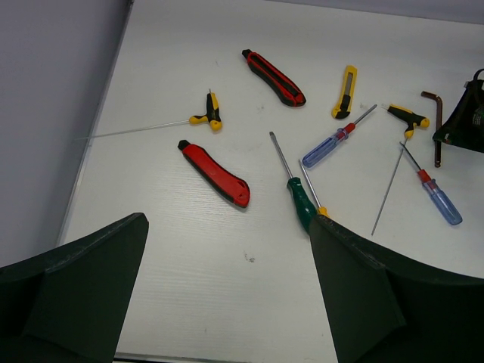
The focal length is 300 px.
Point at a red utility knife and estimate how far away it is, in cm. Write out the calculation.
Location: (234, 189)
Edges: (207, 181), (219, 165)
Apparent size = sqrt((219 - 207)^2 + (181 - 165)^2) = 20 px
True size ≈ 3.1 cm
Distance = focal length * true size / apparent size = 300 * 3.1 / 20 = 46.5 cm
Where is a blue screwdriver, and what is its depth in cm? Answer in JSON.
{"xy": [328, 145], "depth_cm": 50.6}
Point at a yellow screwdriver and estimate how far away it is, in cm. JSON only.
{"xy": [212, 116], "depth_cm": 51.2}
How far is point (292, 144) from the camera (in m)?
0.52
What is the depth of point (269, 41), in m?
0.60
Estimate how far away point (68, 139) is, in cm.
48.6
